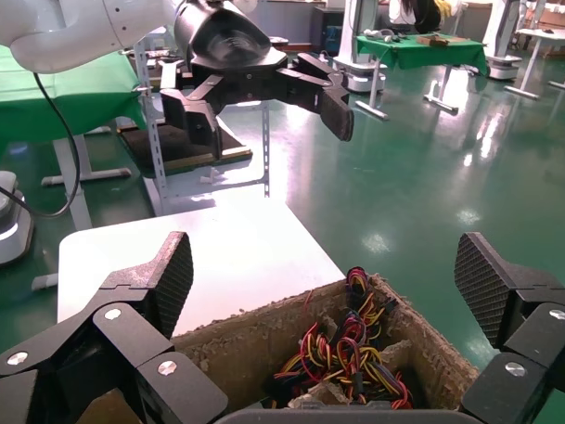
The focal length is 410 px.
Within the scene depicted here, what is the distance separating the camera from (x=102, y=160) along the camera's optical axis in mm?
3051

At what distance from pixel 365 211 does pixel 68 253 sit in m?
1.768

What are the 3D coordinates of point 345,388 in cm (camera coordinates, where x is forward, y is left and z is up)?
(40.3, -6.4, -17.8)

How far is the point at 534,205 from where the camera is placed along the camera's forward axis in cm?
257.5

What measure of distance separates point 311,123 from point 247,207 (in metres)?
2.677

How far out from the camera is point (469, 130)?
3694 millimetres

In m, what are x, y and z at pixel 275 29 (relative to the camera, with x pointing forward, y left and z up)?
(6.284, 0.107, 2.821)

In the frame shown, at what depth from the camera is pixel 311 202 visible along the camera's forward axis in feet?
8.266

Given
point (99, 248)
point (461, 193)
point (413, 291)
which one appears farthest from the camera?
point (461, 193)

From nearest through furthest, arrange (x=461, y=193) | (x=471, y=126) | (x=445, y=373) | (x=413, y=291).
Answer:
(x=445, y=373), (x=413, y=291), (x=461, y=193), (x=471, y=126)

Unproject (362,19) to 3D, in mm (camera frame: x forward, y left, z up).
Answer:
(4394, -874, 2102)

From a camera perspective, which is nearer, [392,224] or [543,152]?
[392,224]

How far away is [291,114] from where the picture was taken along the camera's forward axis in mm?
3907

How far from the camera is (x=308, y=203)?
2.506 meters

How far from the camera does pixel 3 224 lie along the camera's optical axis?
198.7 cm

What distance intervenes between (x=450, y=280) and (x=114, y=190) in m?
2.086

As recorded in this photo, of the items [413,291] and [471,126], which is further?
[471,126]

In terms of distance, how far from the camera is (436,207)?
2.454 metres

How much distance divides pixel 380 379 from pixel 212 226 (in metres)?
0.727

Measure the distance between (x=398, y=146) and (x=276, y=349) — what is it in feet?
9.952

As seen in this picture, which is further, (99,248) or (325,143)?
(325,143)

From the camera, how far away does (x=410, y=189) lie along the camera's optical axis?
8.697ft

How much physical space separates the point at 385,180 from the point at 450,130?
1349 mm
